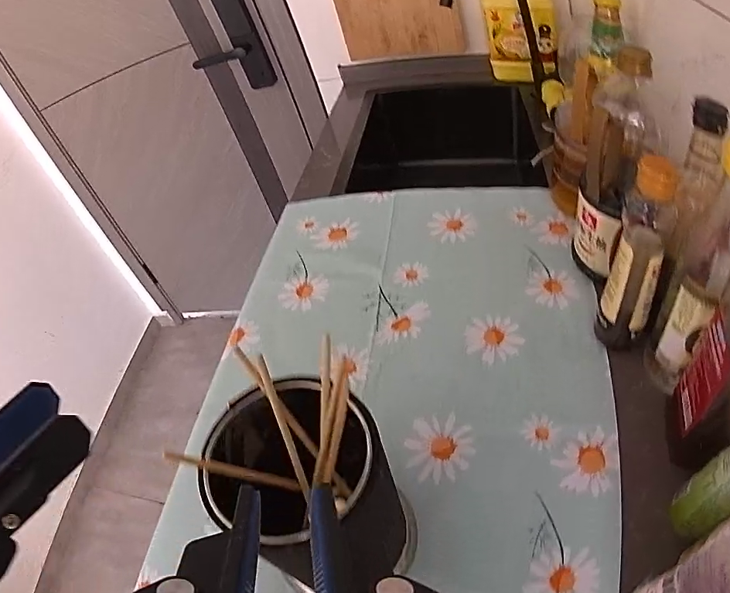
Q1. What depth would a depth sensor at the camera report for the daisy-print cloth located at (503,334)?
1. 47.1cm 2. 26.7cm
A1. 1

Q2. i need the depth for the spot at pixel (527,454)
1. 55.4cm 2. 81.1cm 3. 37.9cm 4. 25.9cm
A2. 3

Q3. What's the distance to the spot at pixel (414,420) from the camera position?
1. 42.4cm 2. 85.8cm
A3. 1

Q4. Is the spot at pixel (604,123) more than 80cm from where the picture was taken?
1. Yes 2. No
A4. 2

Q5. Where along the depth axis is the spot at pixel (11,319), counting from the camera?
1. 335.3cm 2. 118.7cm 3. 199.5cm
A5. 2

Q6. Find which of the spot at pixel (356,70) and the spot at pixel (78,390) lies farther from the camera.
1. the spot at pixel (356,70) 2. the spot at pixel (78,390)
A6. 2

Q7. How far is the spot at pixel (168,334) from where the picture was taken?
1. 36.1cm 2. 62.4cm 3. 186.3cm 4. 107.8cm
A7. 3

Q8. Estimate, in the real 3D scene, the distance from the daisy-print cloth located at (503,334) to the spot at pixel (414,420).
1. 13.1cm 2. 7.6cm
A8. 1

